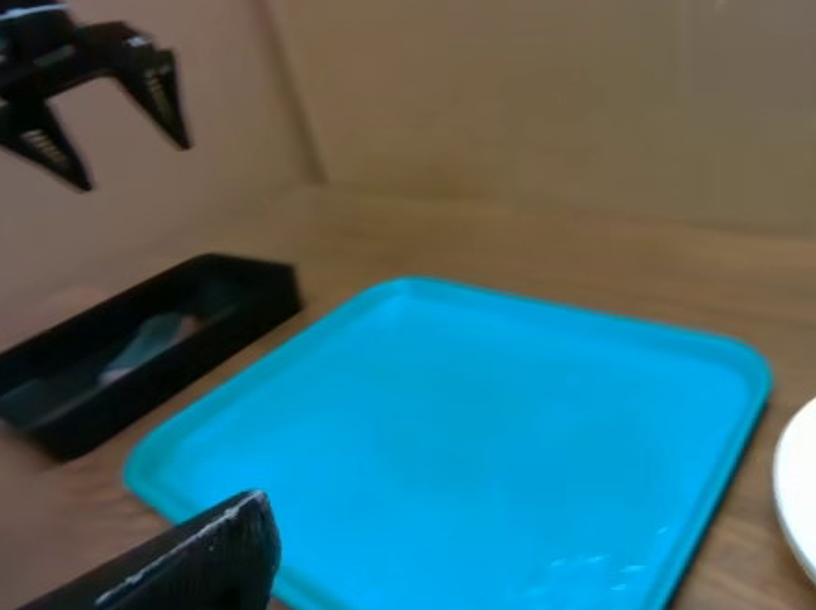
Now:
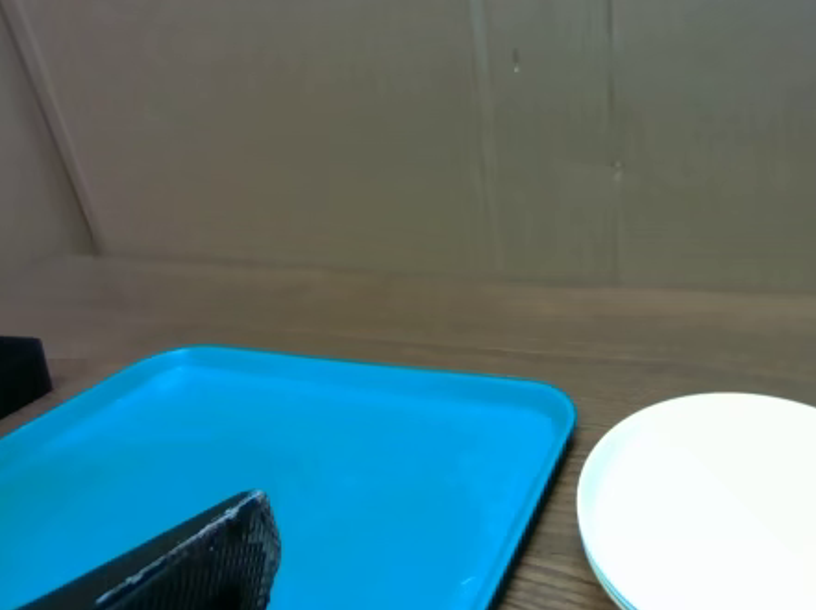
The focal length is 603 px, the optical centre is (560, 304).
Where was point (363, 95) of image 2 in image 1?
[559, 35]
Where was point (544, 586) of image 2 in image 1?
[739, 548]
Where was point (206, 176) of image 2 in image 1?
[412, 115]
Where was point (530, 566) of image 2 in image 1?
[725, 525]
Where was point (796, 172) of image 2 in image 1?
out of view
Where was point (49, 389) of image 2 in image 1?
[299, 308]
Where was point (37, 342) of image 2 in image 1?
[292, 269]
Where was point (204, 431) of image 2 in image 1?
[425, 359]
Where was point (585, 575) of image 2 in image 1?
[779, 543]
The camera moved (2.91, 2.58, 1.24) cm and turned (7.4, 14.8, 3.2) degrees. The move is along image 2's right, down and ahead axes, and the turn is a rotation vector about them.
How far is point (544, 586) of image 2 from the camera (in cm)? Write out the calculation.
Same point in image 1: (739, 548)
Lens distortion: small
Without the rotation = (739, 548) rotated by (-7.4, -14.8, -3.2) degrees = (599, 624)
Disparity in x = 599 − 544 = 55 px
Pixels from centre = 599 − 560 = 39 px
Depth = (focal length × move right − pixels from centre × move ahead) / disparity = (603 × 2.91 − 39 × 1.24) / 55 = (1754.73 − 48.36) / 55 = 1706.37 / 55 = 31.0 cm
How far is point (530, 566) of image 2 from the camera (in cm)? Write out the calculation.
Same point in image 1: (725, 525)
Lens distortion: small
Without the rotation = (725, 525) rotated by (-7.4, -14.8, -3.2) degrees = (584, 602)
Disparity in x = 584 − 530 = 54 px
Pixels from centre = 584 − 560 = 24 px
Depth = (focal length × move right − pixels from centre × move ahead) / disparity = (603 × 2.91 − 24 × 1.24) / 54 = (1754.73 − 29.76) / 54 = 1724.97 / 54 = 31.9 cm
